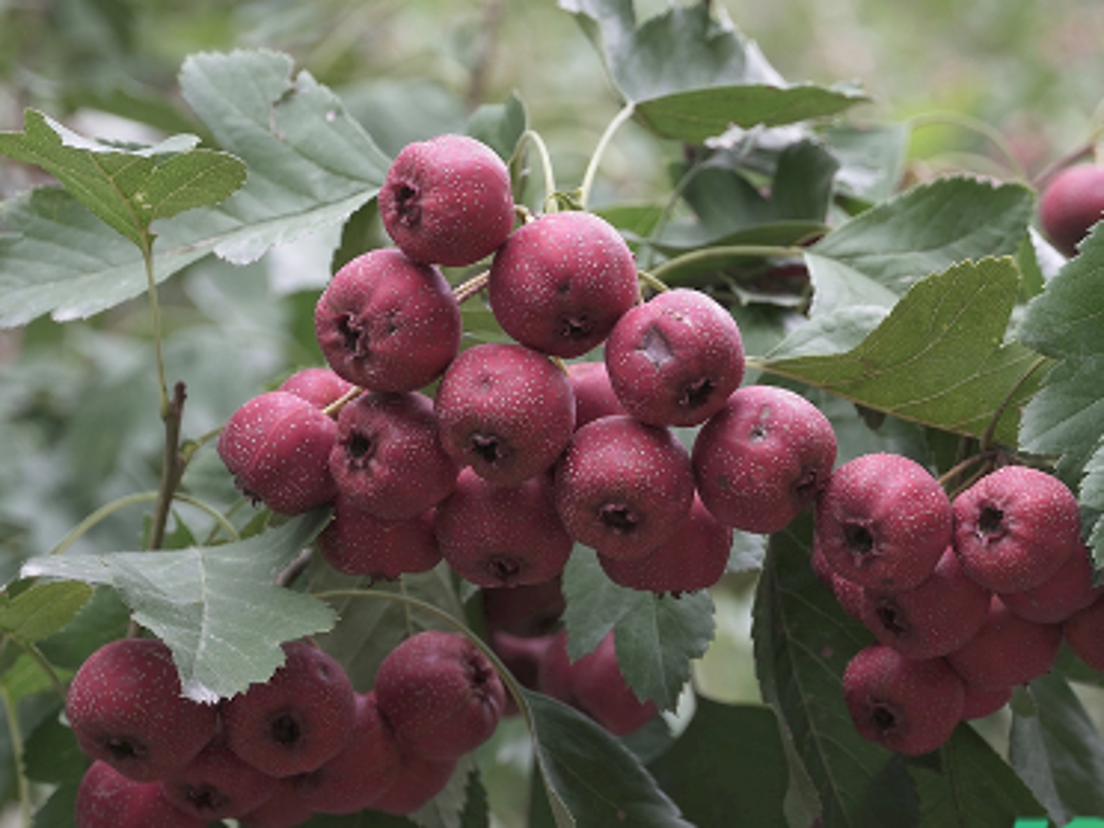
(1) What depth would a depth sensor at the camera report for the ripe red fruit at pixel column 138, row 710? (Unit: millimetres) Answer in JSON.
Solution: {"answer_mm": 261}
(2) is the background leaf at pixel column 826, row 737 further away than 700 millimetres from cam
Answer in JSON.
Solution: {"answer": false}
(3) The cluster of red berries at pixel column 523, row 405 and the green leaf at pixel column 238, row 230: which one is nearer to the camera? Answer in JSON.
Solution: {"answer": "cluster of red berries"}
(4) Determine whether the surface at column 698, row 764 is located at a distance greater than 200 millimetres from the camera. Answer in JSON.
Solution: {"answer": true}
